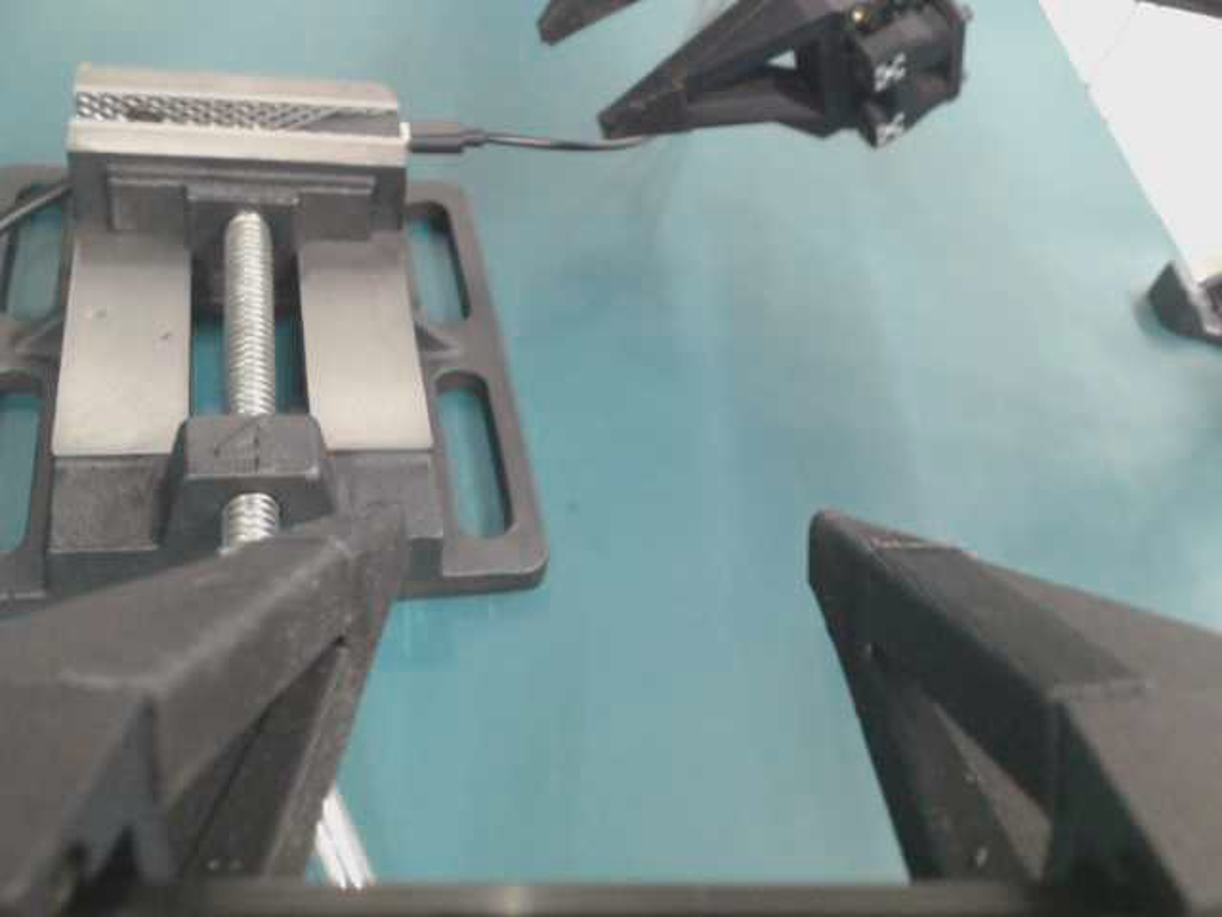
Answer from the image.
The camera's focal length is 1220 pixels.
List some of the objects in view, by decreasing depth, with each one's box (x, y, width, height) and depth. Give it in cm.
1. black plastic part: [600, 0, 368, 145], 37.4 cm
2. gray metal vise: [0, 65, 546, 539], 31.9 cm
3. black plastic part: [0, 183, 548, 432], 29.3 cm

